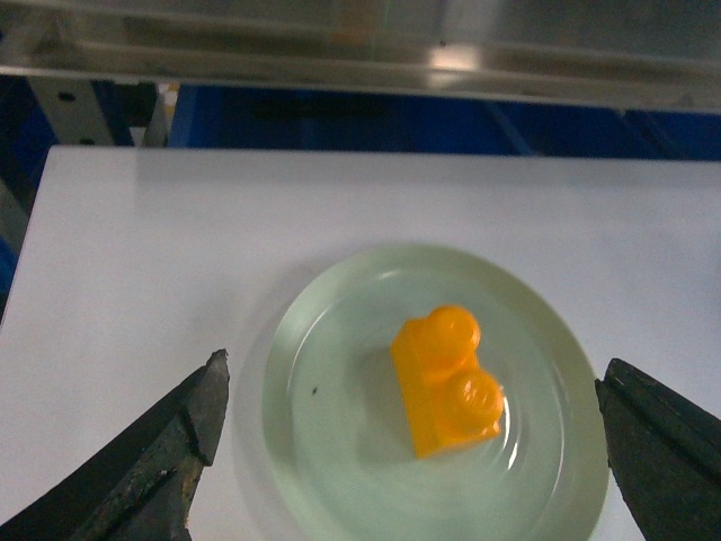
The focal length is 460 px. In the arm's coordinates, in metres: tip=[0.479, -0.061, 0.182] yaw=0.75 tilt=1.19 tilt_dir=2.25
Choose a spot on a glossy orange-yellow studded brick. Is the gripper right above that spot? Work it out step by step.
Glossy orange-yellow studded brick: at (448, 379)
Going straight down, the gripper lands at: (348, 507)
Offset right in the picture: about 0.040 m
Offset up in the picture: about 0.046 m
Picture right, in the arm's axes = (cos(yaw), sin(yaw)) = (cos(0.75), sin(0.75)) = (0.732, 0.682)
Picture up, in the arm's axes = (-sin(yaw), cos(yaw)) = (-0.682, 0.732)
Move = offset right * picture right + offset up * picture up = 0.040 * (0.732, 0.682) + 0.046 * (-0.682, 0.732) = (-0.002, 0.061) m
Goal = tip + move = (0.479, -0.061) + (-0.002, 0.061) = (0.477, 0.000) m
Length of the move = sqrt((-0.002)^2 + 0.061^2) = 0.061 m
Lined up (within 0.02 m)? 0.061 >= 0.02, so no
